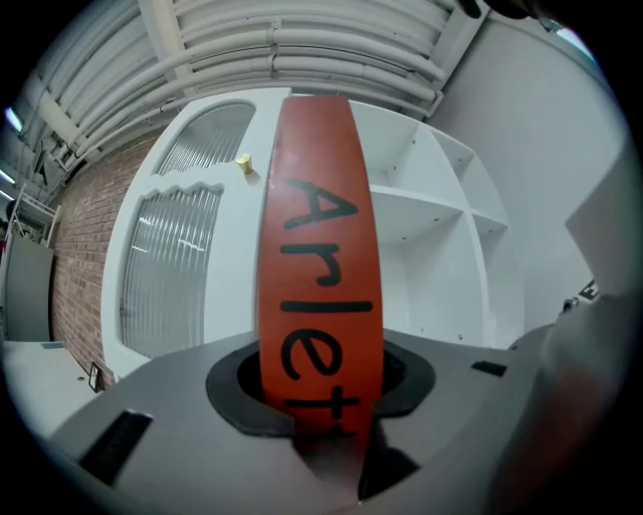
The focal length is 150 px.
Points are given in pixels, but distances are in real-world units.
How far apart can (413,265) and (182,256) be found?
530 mm

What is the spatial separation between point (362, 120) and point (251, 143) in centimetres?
35.7

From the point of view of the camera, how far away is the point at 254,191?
0.169 meters

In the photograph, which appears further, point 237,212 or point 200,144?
point 200,144

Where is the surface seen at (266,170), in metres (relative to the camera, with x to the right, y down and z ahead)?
(-0.072, -0.112, 0.179)

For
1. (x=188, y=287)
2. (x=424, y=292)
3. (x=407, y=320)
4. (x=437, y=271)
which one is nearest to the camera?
(x=188, y=287)

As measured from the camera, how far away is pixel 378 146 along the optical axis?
1.426 feet

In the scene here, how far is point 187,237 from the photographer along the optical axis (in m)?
0.151

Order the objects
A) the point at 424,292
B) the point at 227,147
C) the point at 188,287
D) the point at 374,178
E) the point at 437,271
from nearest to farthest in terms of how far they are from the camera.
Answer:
the point at 188,287
the point at 227,147
the point at 437,271
the point at 424,292
the point at 374,178

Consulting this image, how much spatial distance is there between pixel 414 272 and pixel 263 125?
519mm

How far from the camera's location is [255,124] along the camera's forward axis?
0.666 feet

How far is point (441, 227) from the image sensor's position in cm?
31.7

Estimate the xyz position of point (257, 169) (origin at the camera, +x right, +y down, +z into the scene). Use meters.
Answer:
(-0.084, -0.114, 0.178)

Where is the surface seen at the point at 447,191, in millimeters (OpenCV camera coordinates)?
(309, -155, 290)

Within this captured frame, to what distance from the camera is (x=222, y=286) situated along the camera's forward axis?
0.448 feet

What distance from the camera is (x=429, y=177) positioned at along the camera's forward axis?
0.343m

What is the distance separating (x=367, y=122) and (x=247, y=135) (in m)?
0.363

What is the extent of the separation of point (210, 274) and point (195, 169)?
16.7 cm

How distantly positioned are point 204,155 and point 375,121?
45.3cm

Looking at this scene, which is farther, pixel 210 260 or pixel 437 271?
pixel 437 271

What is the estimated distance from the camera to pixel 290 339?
5.7 cm

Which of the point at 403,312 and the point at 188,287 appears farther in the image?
the point at 403,312

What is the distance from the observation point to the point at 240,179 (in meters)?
0.171
